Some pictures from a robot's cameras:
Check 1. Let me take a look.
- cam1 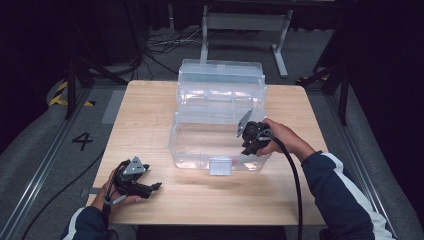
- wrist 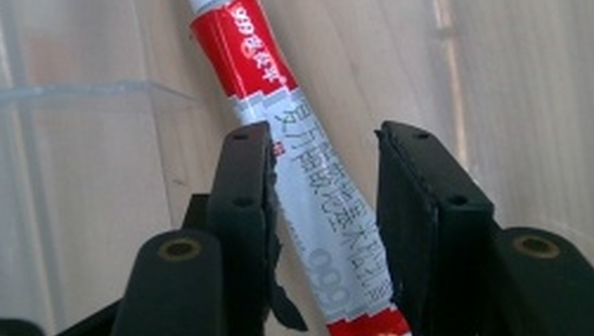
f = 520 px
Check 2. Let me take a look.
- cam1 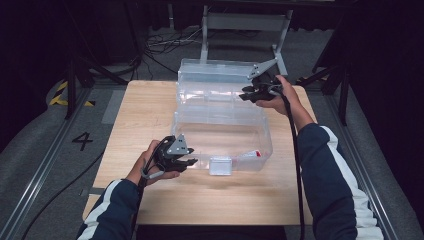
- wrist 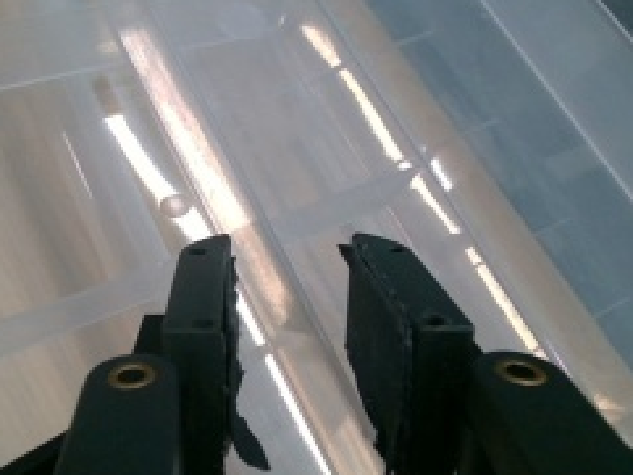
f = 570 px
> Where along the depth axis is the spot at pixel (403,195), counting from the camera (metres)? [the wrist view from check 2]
0.347 m
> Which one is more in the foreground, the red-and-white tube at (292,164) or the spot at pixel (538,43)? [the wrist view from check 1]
The red-and-white tube at (292,164)
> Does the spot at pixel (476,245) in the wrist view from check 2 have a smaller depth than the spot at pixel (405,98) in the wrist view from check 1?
No
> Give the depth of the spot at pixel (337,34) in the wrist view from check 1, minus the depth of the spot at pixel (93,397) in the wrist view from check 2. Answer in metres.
0.097 m
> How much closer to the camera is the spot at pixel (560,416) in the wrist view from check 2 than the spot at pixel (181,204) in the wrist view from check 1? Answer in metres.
0.097 m
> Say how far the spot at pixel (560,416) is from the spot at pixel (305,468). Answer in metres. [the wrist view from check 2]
0.223 m
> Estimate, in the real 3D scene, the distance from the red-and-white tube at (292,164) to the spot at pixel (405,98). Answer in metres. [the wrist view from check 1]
0.047 m
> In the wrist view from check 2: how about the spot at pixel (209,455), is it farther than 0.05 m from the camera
Yes
